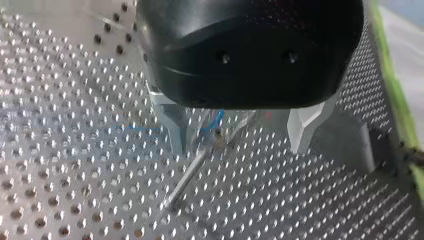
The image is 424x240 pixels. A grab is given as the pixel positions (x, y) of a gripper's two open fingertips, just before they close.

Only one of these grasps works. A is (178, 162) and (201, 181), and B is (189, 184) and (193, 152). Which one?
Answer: A

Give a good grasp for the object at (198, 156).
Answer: [[207, 116], [240, 162]]

